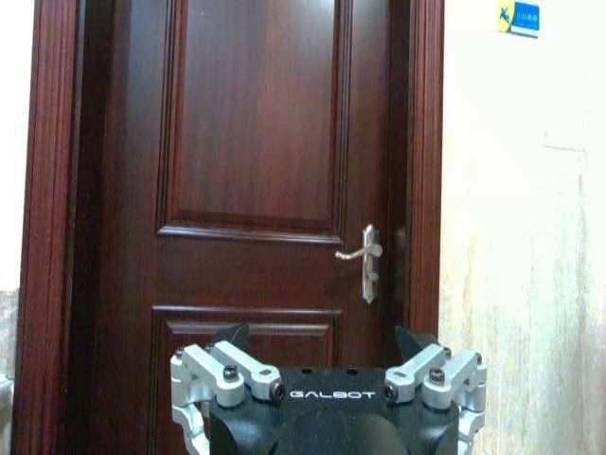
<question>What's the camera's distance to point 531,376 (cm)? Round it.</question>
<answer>75 cm</answer>
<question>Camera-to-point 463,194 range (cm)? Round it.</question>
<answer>73 cm</answer>
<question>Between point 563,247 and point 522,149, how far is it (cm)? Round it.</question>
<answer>22 cm</answer>
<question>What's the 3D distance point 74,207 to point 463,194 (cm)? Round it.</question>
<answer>84 cm</answer>
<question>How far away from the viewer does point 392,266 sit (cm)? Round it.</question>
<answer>76 cm</answer>
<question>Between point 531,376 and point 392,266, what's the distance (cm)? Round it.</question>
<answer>39 cm</answer>
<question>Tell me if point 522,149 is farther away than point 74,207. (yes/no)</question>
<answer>yes</answer>
